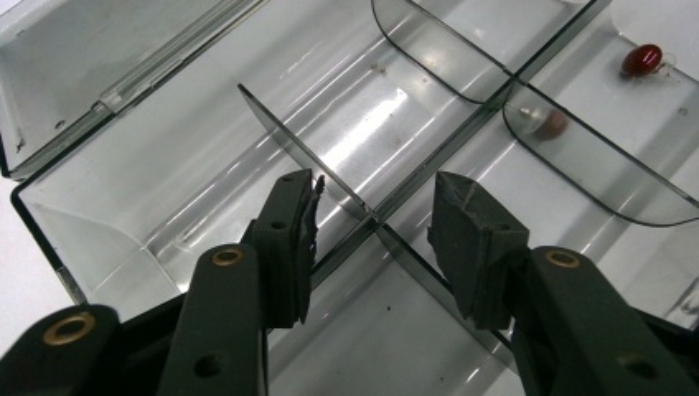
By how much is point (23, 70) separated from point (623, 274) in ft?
0.804

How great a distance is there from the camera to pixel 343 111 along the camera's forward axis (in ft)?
0.441

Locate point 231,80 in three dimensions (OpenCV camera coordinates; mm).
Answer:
(-48, -48, 144)

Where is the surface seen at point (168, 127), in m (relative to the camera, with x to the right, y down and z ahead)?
(-0.071, -0.028, 0.140)

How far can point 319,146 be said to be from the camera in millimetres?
131

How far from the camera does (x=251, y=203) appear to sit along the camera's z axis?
0.415 ft

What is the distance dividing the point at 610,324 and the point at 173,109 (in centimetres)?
15.1

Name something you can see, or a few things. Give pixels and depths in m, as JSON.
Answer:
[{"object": "thin smoky divider", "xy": [289, 137], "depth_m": 0.118}]

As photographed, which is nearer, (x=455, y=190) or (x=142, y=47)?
(x=455, y=190)

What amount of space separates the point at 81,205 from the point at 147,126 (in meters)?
0.038

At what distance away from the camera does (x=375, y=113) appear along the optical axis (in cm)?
13.3

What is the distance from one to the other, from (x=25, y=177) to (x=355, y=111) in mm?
98

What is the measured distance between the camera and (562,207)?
11.7 cm

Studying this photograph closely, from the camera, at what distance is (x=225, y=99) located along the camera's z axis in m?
0.141

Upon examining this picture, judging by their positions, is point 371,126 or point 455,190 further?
point 371,126

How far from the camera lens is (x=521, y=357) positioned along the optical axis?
56 mm

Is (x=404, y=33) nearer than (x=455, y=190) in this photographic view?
No

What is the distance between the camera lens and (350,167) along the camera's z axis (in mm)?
127
